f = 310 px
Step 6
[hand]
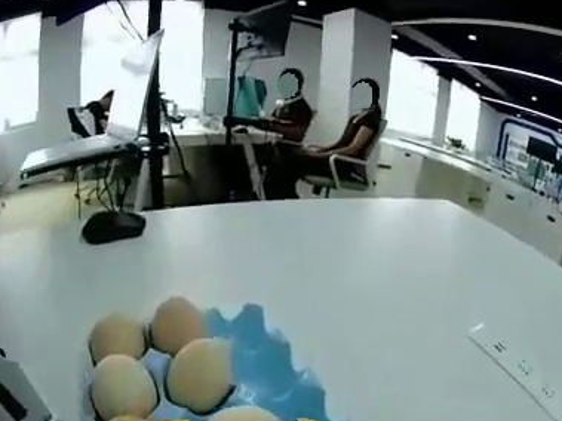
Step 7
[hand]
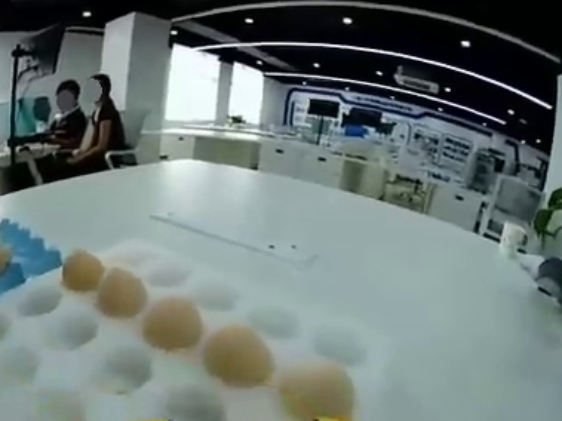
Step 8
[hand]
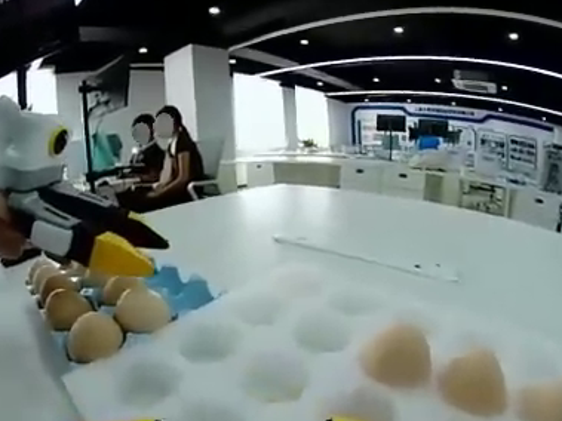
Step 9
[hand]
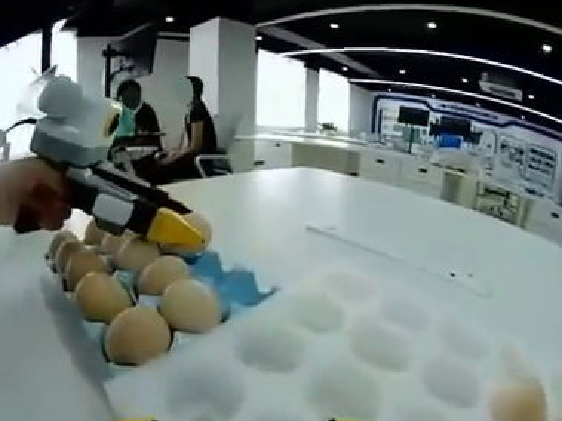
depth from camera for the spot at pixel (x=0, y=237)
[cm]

39.7

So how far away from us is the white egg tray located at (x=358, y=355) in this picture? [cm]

17.0

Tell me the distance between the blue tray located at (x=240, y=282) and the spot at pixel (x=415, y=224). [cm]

44.5

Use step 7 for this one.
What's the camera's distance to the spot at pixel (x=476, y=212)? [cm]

214.8

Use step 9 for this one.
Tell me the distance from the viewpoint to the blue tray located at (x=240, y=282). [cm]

25.2

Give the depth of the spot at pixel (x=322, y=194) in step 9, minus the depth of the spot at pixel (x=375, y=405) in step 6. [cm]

53.8

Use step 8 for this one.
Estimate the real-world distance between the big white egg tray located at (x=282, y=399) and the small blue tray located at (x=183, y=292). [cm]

16.3

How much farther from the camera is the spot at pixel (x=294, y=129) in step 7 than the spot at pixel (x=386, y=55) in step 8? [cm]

195.1

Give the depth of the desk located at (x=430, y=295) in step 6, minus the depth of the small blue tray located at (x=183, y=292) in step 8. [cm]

9.1

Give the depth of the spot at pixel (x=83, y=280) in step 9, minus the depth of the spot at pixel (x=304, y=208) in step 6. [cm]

-43.8

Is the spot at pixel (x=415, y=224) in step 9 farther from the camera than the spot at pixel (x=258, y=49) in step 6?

Nope

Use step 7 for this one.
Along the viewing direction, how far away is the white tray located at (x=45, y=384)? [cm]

11.6

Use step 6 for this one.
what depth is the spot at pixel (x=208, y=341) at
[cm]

16.7

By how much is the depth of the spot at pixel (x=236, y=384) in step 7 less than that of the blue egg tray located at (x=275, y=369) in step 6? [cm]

4.3

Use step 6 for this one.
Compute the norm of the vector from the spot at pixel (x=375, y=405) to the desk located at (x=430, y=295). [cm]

20.5

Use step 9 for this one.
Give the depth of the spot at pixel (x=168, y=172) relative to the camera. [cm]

209.9

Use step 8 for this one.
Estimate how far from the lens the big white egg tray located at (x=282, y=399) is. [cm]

13.2

